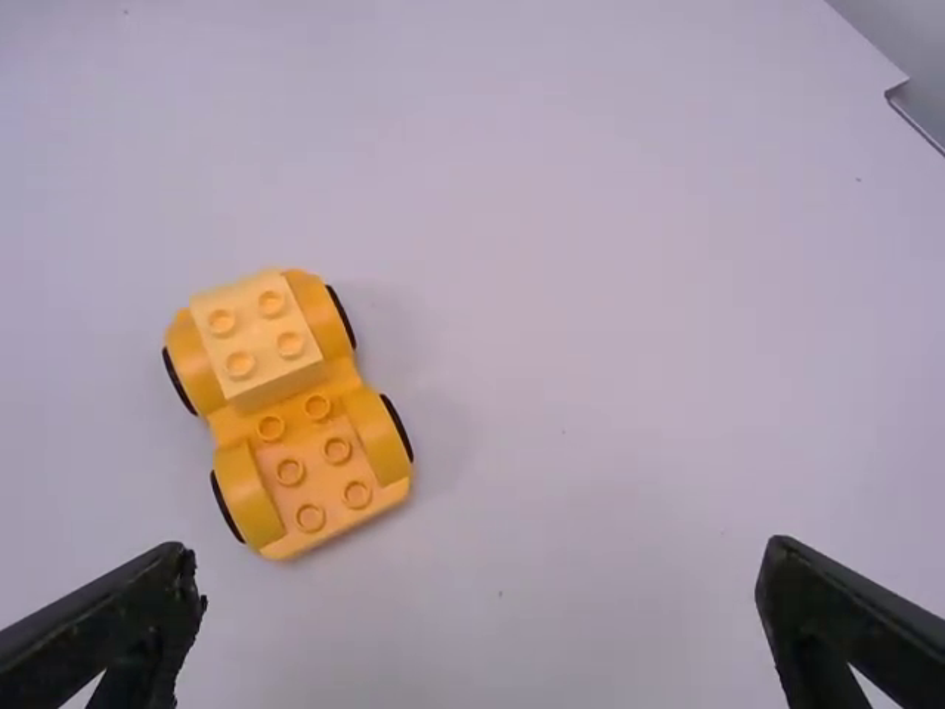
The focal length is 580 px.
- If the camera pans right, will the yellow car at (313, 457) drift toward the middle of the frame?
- No
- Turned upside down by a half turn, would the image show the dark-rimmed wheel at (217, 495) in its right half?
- Yes
